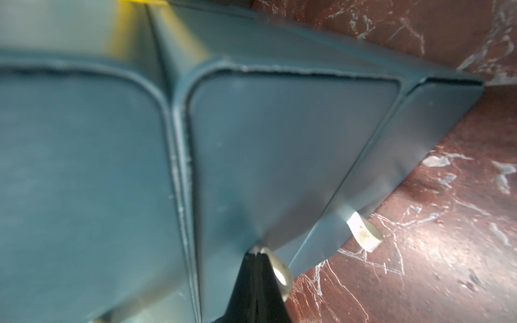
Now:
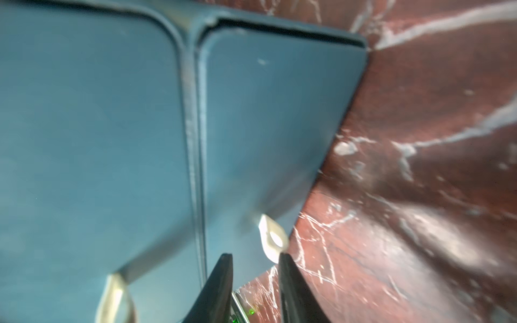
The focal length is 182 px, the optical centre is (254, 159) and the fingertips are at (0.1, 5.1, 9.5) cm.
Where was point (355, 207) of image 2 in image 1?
[439, 210]
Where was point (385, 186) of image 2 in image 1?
[477, 195]
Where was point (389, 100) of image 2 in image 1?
[494, 127]
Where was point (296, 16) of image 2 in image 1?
[393, 46]
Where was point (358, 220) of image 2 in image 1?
[440, 221]
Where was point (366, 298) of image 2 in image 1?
[440, 287]
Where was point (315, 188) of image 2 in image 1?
[394, 192]
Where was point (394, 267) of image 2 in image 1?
[476, 262]
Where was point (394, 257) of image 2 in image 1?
[479, 254]
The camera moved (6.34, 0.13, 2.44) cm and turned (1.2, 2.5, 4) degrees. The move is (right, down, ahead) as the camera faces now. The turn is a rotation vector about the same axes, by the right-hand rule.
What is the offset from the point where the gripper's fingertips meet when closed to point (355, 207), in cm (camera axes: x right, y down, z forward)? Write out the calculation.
Same point in image 1: (439, 210)
Lens distortion: small
Corrected for the turn = (439, 210) rotated by (-1.2, -2.5, -4) degrees = (427, 200)
Parallax in x = 427 − 355 = 72 px
Pixels from centre = 427 − 254 = 173 px
Depth = (focal length × move right − pixels from centre × move ahead) / parallax = (182 × 6.34 − 173 × 2.44) / 72 = (1153.88 − 422.12) / 72 = 731.76 / 72 = 10.2 cm
Right of the camera ≈ 5.7 cm
Down from the camera ≈ 2.5 cm
From the fingertips = (right, down, depth) − fingertips = (5.7, 2.5, 10.2) − (0.1, 5.1, 9.5) = (5.6, -2.6, 0.7) cm
If I closed now, would that point be between the fingertips? no
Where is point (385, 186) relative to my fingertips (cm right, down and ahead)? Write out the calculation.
Same point in image 1: (477, 195)
Lens distortion: small
Corrected for the turn = (477, 195) rotated by (-1.2, -2.5, -4) degrees = (461, 182)
Parallax in x = 461 − 385 = 76 px
Pixels from centre = 461 − 254 = 207 px
Depth = (focal length × move right − pixels from centre × move ahead) / parallax = (182 × 6.34 − 207 × 2.44) / 76 = (1153.88 − 505.08) / 76 = 648.8 / 76 = 8.5 cm
Right of the camera = (x − centre x) × depth / focal length = (385 − 254) × 8.5 / 182 = 6.1 cm
Down from the camera = (y − centre y) × depth / focal length = (186 − 159) × 8.5 / 182 = 1.3 cm
From the fingertips = (right, down, depth) − fingertips = (6.1, 1.3, 8.5) − (0.1, 5.1, 9.5) = (6.0, -3.8, -1.0) cm
If I closed now, would that point be between the fingertips? no
